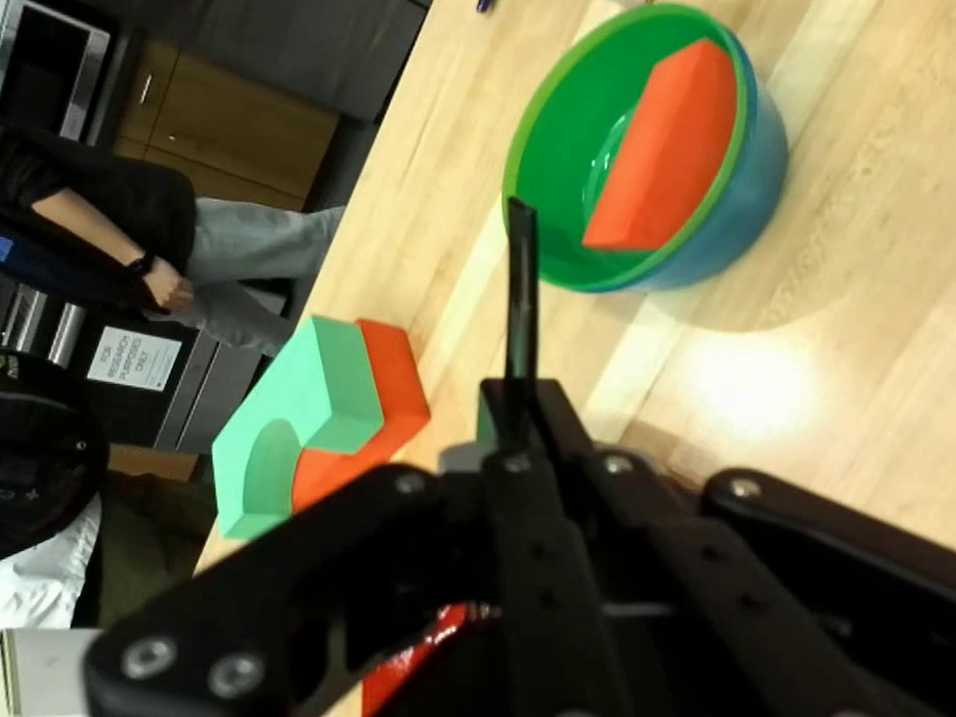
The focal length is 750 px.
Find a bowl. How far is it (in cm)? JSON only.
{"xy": [567, 175], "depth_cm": 36.7}
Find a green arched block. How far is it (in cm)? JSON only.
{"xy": [350, 389], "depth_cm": 43.1}
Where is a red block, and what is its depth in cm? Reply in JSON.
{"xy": [397, 385], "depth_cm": 45.8}
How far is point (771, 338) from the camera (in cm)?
29.8
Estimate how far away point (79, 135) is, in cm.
244.9
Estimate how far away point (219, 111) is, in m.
2.491
